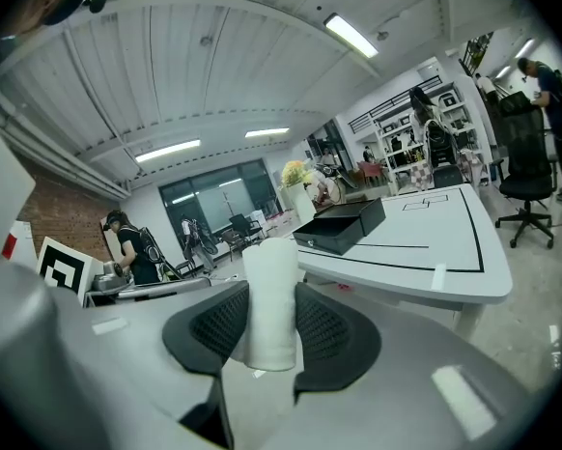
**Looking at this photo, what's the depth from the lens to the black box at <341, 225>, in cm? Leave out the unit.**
51

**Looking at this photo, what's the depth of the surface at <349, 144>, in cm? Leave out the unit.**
707

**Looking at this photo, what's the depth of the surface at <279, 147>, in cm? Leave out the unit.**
484

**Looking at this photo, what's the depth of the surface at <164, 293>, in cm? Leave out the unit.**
12

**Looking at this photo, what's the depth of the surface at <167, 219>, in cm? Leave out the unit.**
341

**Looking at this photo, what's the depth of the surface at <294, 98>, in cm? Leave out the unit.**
255

